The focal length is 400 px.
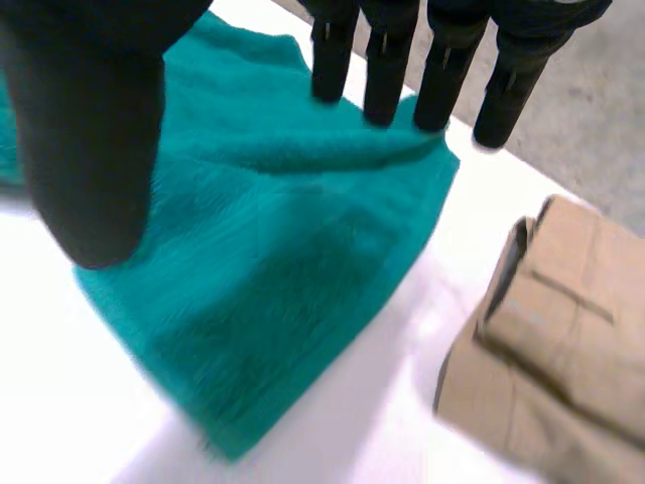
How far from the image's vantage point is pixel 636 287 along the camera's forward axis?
0.248 m

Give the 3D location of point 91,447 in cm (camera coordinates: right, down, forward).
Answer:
(-8.0, 7.3, 13.8)

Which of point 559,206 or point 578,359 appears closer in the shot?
point 578,359

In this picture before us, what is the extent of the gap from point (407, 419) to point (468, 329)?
0.080 metres

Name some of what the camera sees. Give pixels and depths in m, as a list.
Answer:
- towel (273,253): 0.229 m

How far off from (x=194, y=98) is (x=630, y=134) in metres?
0.530

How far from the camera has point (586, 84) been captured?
0.504m

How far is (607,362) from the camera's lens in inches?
7.92

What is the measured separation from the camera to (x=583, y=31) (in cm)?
48.4

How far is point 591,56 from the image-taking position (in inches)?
19.27

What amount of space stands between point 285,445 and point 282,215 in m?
0.135

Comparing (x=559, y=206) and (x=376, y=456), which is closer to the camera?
(x=376, y=456)

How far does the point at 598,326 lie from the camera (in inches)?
8.40

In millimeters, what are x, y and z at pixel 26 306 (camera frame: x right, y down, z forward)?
(-122, 28, 164)

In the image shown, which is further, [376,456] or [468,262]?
[468,262]

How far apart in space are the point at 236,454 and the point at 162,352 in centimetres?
5.2

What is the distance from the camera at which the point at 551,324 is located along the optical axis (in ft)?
0.691

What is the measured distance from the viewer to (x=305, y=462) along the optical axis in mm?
160
